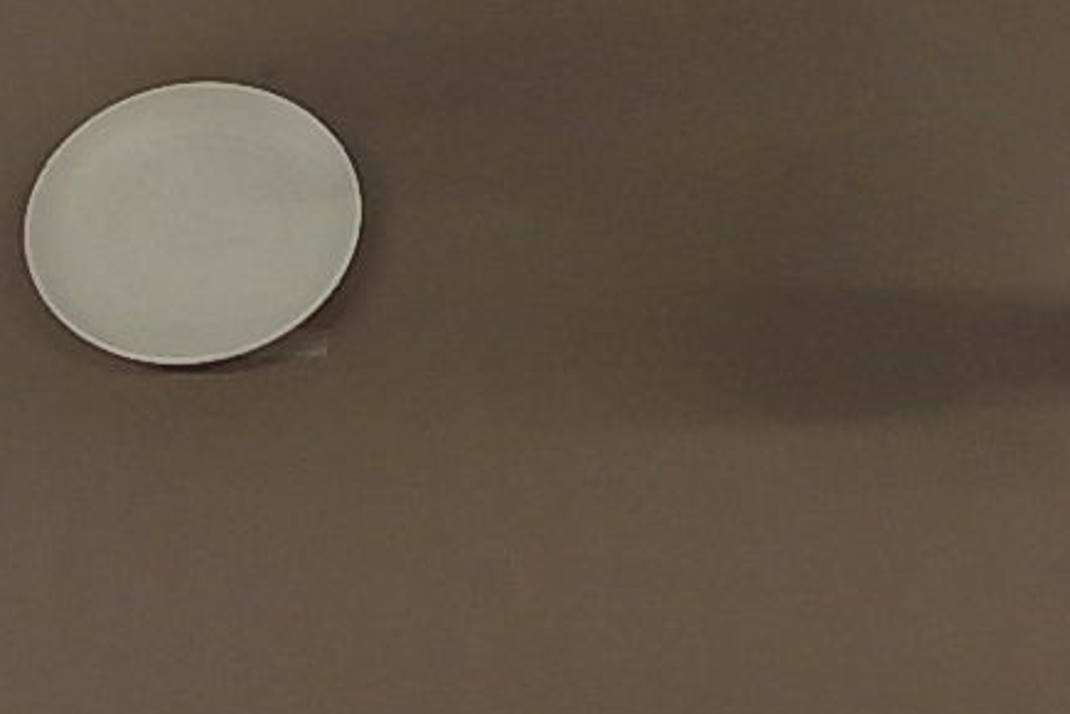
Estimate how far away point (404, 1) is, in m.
1.17
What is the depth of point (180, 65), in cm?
113.5
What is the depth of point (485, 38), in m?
1.15
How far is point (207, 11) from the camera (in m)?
1.17
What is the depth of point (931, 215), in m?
1.07
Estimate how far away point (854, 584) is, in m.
0.91
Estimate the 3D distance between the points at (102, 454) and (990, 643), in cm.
55.0
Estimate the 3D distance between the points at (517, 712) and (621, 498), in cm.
14.8
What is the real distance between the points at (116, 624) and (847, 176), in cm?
58.1
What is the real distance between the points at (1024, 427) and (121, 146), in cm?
63.8
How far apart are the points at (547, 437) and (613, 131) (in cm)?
25.0
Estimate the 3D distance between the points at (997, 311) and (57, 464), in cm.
62.4
